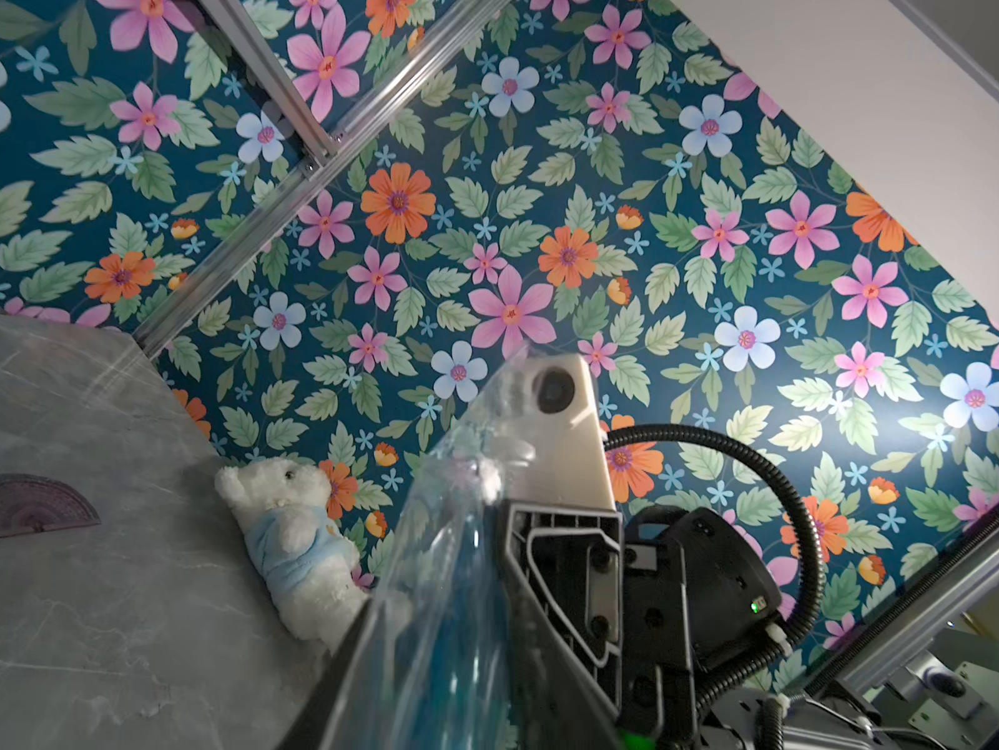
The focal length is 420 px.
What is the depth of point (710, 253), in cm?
61.3
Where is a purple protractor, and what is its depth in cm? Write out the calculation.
Pixel: (24, 507)
Edges: (19, 473), (27, 534)
Apparent size = sqrt((27 - 19)^2 + (534 - 473)^2) = 62 px
Actual size ≈ 5.4 cm
Depth = focal length * actual size / apparent size = 420 * 5.4 / 62 = 36.6 cm
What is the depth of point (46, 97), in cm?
37.3
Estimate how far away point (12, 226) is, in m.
0.429
